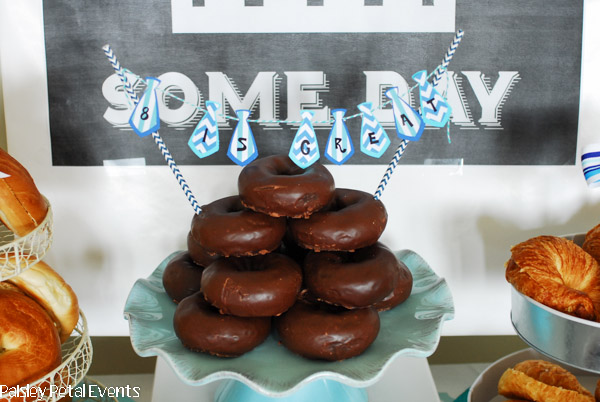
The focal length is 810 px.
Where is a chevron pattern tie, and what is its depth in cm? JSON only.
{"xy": [146, 111], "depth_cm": 71.3}
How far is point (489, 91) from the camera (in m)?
0.888
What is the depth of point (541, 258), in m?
0.719
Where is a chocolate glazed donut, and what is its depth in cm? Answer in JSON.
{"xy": [327, 330], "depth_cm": 67.1}
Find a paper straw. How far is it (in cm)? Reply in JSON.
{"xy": [154, 135], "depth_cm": 73.5}
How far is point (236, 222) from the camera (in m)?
0.681
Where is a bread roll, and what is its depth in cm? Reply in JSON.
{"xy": [50, 295], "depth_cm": 71.1}
